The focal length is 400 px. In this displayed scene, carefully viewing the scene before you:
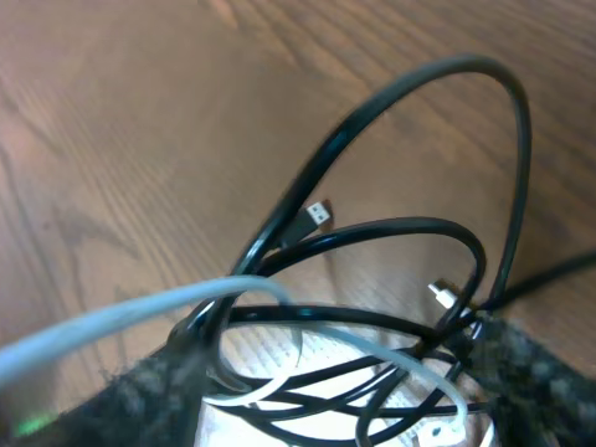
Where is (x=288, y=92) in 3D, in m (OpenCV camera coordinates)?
(-0.006, -0.091, 0.280)

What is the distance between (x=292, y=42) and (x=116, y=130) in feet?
0.573

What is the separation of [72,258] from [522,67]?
358 millimetres

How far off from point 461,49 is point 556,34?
0.164 ft

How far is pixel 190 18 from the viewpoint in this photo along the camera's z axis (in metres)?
0.346

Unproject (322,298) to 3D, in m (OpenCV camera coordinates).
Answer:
(0.015, 0.044, 0.237)

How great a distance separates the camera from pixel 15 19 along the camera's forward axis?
19.20 inches

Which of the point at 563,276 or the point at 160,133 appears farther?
the point at 160,133

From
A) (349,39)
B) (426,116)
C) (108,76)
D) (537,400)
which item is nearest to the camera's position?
(537,400)

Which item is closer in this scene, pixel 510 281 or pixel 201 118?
pixel 510 281

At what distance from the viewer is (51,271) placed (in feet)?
1.176

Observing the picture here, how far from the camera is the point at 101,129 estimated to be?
36.9cm

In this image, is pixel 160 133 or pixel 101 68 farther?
pixel 101 68

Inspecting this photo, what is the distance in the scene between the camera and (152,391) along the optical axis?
0.072m

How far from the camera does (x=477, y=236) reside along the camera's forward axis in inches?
7.96

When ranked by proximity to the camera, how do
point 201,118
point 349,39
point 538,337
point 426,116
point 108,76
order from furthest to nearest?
point 108,76 > point 201,118 > point 349,39 > point 426,116 > point 538,337

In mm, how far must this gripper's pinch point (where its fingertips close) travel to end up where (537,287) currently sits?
140

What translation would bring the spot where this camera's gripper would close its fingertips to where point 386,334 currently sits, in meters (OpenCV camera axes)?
(0.040, 0.025, 0.119)

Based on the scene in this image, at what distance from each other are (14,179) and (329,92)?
336 millimetres

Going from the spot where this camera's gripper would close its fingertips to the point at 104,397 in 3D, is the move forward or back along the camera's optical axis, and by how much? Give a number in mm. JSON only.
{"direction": "back", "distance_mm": 28}

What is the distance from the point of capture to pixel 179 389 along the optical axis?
0.272ft

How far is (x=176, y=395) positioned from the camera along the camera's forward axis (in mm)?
82

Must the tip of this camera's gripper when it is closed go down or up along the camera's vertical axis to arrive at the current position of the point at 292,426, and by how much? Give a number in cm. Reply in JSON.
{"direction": "down", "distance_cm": 8.0}

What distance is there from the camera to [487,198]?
204 mm

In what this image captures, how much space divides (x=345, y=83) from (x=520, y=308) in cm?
17.0

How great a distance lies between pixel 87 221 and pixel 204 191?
0.402 feet

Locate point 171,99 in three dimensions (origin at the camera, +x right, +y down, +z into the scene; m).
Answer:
(-0.101, -0.100, 0.334)
